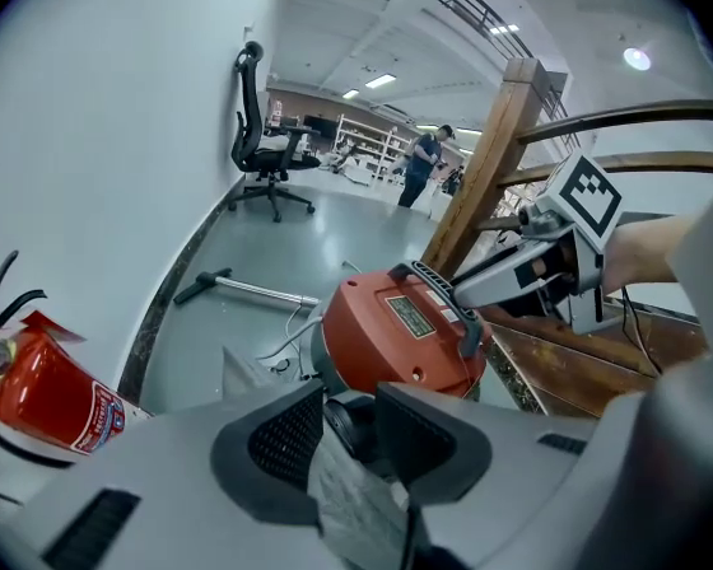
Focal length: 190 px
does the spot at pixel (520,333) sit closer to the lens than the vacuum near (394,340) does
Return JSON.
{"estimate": false}

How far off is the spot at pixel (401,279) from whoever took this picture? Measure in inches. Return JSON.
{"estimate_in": 10.6}

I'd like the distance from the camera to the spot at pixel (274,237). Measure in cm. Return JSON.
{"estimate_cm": 111.2}

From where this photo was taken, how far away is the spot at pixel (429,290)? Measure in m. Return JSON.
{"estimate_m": 0.280}

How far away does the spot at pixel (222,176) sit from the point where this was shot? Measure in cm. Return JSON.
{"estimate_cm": 107.6}

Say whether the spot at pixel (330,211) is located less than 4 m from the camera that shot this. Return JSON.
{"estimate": true}

